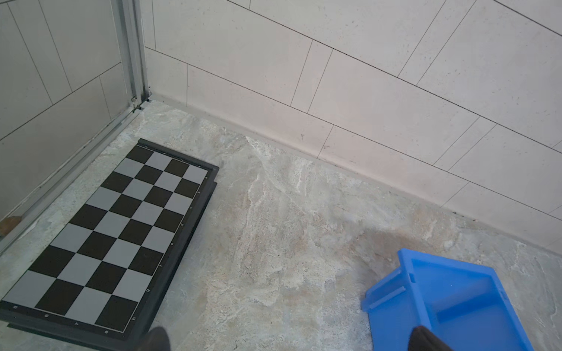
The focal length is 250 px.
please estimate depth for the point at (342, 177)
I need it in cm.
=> Somewhere near 49.7 cm.
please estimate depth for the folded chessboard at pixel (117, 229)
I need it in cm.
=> Somewhere near 29.1 cm.
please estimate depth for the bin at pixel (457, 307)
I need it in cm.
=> Somewhere near 35.1 cm.
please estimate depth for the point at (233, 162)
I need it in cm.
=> Somewhere near 44.9 cm.
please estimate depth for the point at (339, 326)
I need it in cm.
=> Somewhere near 31.9 cm.
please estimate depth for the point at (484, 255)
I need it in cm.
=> Somewhere near 47.2 cm.
